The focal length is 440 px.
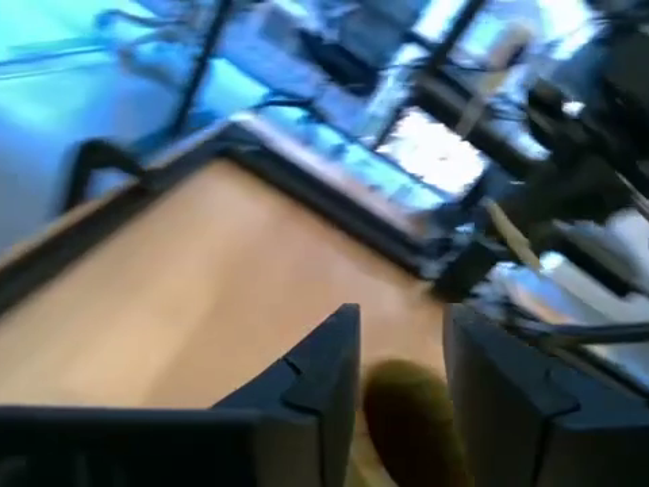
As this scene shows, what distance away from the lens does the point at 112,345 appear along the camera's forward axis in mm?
304

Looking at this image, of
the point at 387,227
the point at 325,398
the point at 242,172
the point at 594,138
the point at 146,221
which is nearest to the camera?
the point at 325,398

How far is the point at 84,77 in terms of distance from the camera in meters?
2.168

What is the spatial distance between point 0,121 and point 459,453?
6.529ft

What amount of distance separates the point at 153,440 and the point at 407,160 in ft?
11.099

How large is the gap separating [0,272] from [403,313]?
37.5 centimetres

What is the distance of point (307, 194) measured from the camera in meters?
0.566

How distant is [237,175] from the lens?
0.543 metres

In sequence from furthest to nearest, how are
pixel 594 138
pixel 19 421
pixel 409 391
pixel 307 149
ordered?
1. pixel 307 149
2. pixel 594 138
3. pixel 409 391
4. pixel 19 421

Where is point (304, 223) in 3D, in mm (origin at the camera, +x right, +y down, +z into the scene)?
(-23, -24, 542)

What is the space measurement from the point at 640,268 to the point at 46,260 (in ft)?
3.753

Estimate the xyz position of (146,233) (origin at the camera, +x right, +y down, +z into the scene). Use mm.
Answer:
(-157, -9, 397)

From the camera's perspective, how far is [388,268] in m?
0.565

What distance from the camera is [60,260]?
0.322 meters

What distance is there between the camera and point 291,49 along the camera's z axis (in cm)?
308.5

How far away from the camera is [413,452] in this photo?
0.283 meters

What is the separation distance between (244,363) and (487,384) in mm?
295

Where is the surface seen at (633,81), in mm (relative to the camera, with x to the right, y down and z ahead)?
(198, -104, 268)

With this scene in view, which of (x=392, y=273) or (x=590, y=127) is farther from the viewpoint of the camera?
(x=392, y=273)

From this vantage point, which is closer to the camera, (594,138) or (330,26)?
(594,138)

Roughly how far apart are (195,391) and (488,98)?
2.829 feet

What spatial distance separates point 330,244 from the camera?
537mm

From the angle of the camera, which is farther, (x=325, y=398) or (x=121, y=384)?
(x=121, y=384)
